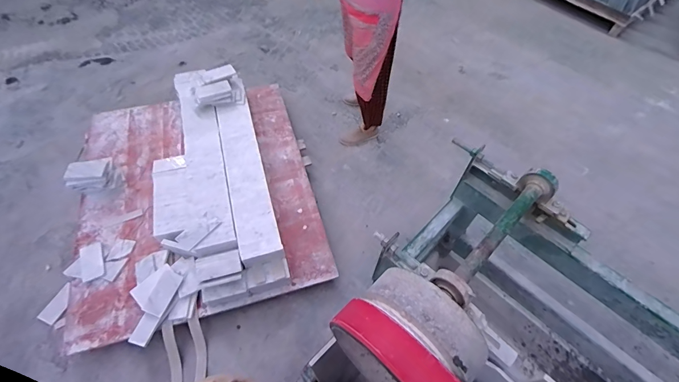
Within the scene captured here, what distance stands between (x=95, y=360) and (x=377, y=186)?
53.13 inches

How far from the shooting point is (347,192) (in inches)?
65.97

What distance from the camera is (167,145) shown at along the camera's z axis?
166.9 cm

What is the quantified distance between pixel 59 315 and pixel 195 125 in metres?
0.91

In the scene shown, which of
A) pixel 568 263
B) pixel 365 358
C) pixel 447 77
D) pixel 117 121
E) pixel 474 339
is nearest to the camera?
pixel 474 339

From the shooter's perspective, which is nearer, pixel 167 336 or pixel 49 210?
pixel 167 336

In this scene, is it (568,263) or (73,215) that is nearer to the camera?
(568,263)

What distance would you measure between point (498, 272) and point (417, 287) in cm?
74.0

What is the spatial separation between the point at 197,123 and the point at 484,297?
146.2 centimetres

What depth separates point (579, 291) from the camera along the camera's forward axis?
1393 millimetres

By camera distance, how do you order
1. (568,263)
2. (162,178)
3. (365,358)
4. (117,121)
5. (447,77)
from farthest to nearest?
(447,77) > (117,121) > (162,178) > (568,263) > (365,358)

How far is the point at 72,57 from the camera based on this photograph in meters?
2.15

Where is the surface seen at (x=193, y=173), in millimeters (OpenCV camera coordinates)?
(-601, -74, 1395)

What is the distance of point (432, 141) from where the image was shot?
1.88 meters

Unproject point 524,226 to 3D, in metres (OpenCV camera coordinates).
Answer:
(0.588, 0.111, 1.073)

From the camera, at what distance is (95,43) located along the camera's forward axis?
223.9 centimetres

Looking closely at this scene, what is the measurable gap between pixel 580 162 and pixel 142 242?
7.011ft

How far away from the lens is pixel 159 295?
47.90 inches

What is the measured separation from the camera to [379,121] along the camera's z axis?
5.654 feet

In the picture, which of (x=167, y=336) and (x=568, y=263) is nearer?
(x=568, y=263)

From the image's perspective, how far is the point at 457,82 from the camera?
214.5 cm

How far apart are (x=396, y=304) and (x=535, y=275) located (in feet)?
3.66

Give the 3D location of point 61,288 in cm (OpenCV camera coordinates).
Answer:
(-109.6, 38.3, 133.2)
